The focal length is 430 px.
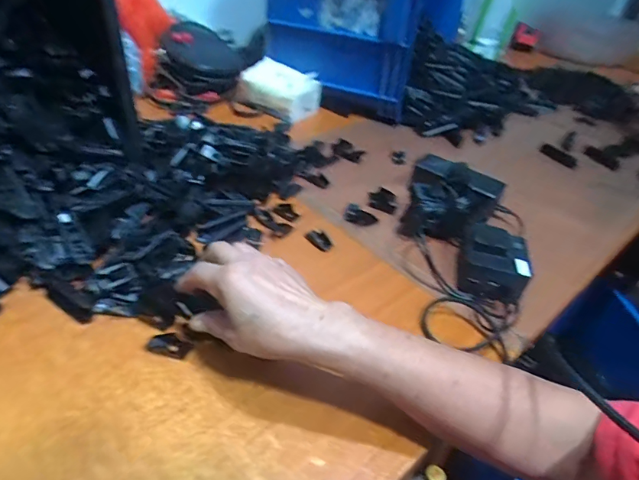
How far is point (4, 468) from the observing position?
0.321m

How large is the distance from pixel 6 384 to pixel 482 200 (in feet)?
1.870

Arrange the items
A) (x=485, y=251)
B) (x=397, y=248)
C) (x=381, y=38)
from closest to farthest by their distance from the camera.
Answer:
1. (x=485, y=251)
2. (x=397, y=248)
3. (x=381, y=38)

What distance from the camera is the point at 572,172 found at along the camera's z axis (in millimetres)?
816

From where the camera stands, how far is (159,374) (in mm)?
394

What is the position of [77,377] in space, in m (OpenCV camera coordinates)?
(-0.213, 0.121, 0.383)

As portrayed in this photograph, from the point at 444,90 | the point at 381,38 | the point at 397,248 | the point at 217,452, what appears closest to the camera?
the point at 217,452

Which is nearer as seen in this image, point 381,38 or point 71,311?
point 71,311

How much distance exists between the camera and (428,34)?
105.8 centimetres

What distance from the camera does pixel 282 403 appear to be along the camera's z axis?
1.244 ft

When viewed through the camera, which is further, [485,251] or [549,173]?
[549,173]

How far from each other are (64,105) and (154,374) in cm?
41.2

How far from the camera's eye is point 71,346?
0.409 metres

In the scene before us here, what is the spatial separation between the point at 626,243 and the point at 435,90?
1.566 ft

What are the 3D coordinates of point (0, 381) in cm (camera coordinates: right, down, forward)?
(-27.6, 12.2, 37.6)

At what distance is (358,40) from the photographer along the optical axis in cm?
84.9

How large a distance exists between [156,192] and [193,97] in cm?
39.3

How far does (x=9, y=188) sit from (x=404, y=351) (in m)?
0.462

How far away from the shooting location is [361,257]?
54.5 cm

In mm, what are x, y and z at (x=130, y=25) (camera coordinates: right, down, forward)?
(-370, -419, 849)

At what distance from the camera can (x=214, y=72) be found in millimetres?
878

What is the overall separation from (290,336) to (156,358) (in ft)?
0.531

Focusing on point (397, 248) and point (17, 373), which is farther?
point (397, 248)
